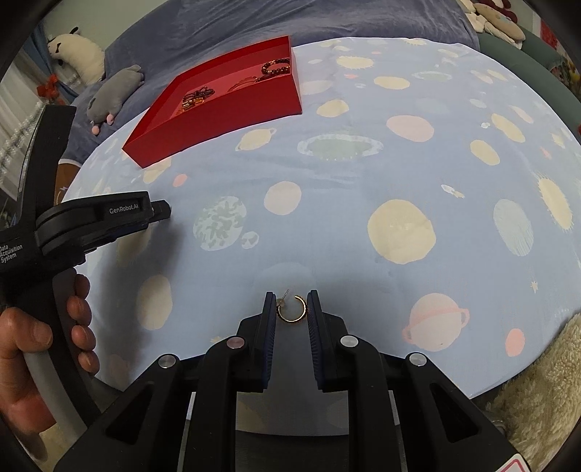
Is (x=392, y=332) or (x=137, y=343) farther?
(x=137, y=343)

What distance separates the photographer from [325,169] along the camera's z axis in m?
0.171

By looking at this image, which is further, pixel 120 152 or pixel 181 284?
pixel 120 152

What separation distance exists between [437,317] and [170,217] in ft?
0.765

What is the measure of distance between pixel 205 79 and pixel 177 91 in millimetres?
62

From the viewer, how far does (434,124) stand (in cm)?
16.7

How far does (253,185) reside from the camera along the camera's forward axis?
0.600 feet

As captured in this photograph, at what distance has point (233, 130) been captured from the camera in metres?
0.229

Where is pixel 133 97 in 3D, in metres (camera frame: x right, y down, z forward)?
(-0.818, -0.755, 0.750)

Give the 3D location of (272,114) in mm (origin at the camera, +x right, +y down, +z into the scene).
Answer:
(-21, -140, 213)

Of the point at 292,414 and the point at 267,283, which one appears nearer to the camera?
the point at 292,414

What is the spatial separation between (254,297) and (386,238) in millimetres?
93

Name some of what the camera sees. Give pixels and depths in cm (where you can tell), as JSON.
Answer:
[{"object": "red box", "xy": [225, 108], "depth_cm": 20.0}, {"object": "fluffy cream rug", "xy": [545, 381]}]

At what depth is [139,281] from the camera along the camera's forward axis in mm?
175

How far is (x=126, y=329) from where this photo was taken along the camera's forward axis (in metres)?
0.157

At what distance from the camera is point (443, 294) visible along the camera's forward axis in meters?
0.110

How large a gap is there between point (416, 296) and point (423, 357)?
0.060m

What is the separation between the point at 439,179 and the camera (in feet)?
0.465
